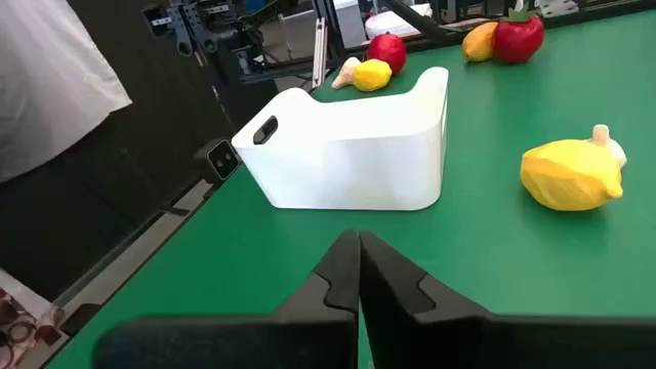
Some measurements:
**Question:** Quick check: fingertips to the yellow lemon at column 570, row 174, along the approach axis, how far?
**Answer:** Looks like 11.3 cm.

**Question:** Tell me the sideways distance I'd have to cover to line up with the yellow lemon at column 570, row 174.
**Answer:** For the yellow lemon at column 570, row 174: 14.9 cm to the right.

